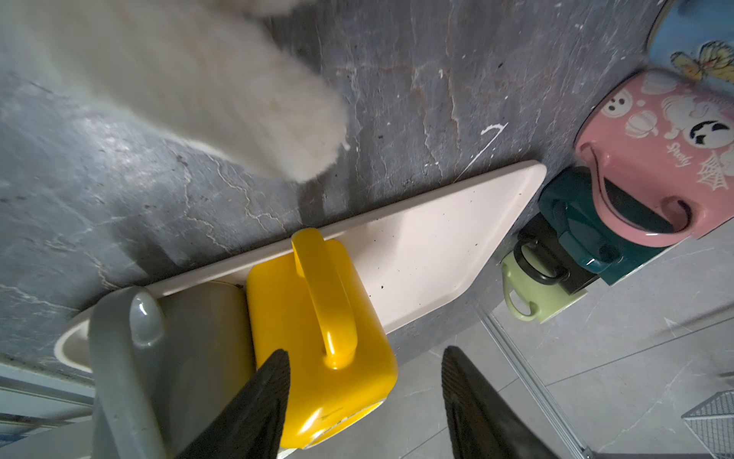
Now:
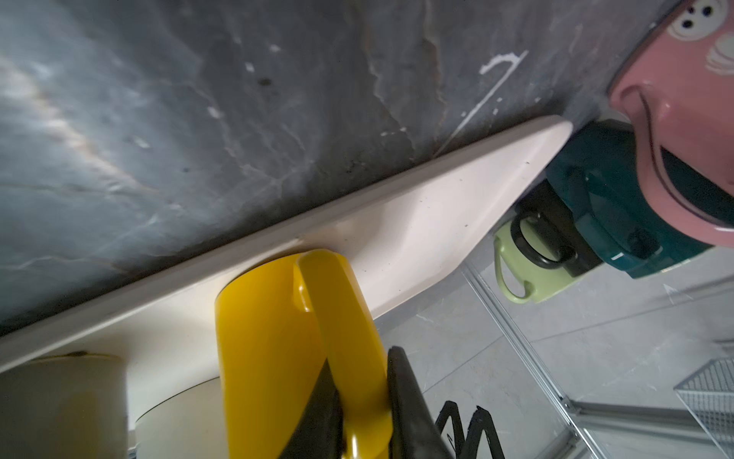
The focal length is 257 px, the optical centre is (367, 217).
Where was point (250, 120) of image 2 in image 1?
[368, 153]
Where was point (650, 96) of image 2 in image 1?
[596, 150]
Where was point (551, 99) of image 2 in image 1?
[529, 149]
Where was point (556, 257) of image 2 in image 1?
[553, 274]
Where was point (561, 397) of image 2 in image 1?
[582, 448]
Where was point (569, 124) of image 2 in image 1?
[543, 166]
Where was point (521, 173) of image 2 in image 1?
[516, 202]
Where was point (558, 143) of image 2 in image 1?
[540, 180]
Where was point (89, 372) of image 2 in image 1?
[241, 301]
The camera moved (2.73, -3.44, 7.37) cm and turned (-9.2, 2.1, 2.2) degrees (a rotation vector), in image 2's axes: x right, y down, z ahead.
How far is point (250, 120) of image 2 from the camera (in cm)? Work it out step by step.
In image 1: (368, 153)
Lens distortion: small
With the camera's turn undone = (368, 153) rotated by (9.2, -2.1, -2.2) degrees = (355, 107)
Parallax in x = 355 - 250 = 105 px
Pixels from centre = 355 - 367 = -12 px
Depth = (focal length * move right - pixels from centre * move ahead) / parallax = (257 * 2.73 - (-12) * 7.37) / 105 = (701.61 - (-88.44)) / 105 = 790.05 / 105 = 7.5 cm
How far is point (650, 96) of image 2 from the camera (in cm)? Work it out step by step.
In image 1: (596, 150)
Lens distortion: small, but non-square pixels can throw off triangulation
Depth by eye ~ 15.5 cm
